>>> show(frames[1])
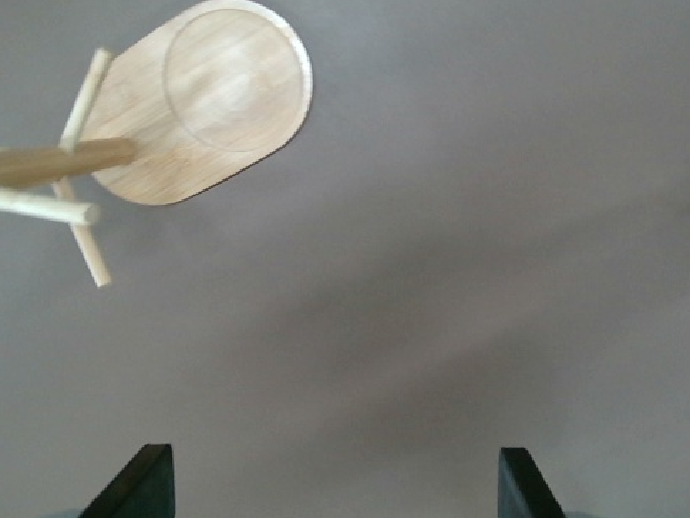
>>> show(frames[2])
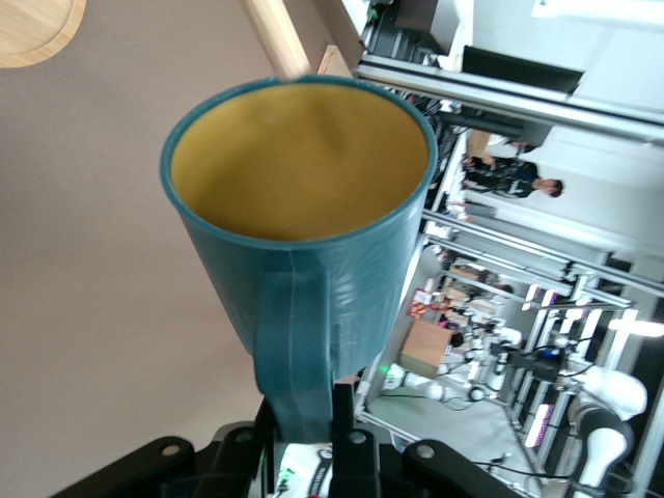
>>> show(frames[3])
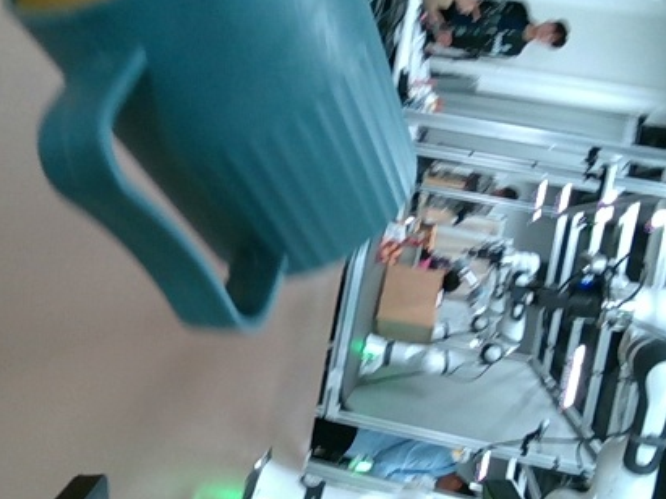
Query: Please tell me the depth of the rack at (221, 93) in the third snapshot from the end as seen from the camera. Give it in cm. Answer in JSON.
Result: {"value_cm": 47.0}
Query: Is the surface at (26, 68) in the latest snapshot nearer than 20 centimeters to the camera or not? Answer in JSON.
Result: {"value": false}
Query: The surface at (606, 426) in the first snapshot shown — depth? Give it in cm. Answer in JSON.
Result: {"value_cm": 57.9}
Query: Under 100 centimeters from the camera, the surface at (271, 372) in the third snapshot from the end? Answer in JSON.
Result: {"value": true}
